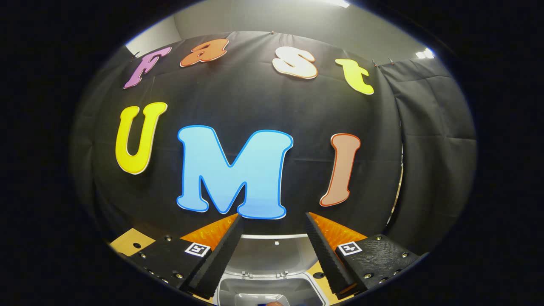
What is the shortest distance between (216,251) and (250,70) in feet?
1.73

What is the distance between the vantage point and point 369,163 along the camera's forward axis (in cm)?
46.6

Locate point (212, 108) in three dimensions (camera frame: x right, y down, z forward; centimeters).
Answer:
(-18.4, -16.8, 35.4)

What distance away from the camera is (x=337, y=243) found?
7.6 centimetres

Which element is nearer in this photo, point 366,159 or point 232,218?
point 232,218

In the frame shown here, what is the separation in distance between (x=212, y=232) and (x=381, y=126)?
0.70m

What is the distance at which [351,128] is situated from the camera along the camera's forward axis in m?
0.43

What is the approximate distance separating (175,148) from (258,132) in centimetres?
26.5

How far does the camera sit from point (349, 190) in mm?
455

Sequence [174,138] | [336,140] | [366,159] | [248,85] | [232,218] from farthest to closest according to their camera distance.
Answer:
[366,159], [336,140], [248,85], [174,138], [232,218]

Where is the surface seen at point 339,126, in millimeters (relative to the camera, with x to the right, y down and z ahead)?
(233, -122, 423)

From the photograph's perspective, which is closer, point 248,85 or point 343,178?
point 248,85

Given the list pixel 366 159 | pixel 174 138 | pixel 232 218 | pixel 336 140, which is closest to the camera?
pixel 232 218

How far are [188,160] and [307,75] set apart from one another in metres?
0.54

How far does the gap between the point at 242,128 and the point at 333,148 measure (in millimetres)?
297

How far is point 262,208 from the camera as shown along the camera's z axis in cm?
36.8

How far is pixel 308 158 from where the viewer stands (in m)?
0.40

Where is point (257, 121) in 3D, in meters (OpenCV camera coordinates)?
(-0.047, -0.118, 0.375)

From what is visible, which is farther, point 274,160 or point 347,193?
point 347,193

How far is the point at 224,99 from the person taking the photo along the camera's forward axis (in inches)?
14.23

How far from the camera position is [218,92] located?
0.36m

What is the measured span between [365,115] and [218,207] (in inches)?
26.42

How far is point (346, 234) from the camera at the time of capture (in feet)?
0.28
